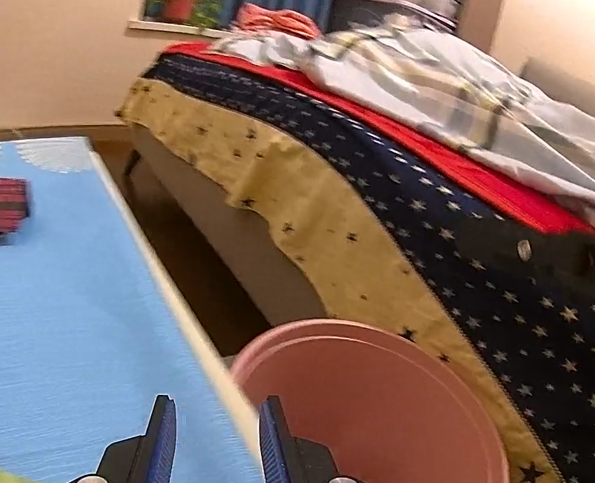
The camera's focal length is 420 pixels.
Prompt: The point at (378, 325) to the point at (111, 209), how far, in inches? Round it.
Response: roughly 12in

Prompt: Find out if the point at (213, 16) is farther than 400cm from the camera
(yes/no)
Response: no

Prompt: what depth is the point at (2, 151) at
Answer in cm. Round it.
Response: roughly 45cm

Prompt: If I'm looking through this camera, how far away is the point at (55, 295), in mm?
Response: roughly 261mm

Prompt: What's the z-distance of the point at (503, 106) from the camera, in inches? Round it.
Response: roughly 21in

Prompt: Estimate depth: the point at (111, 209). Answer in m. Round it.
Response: roughly 0.37m

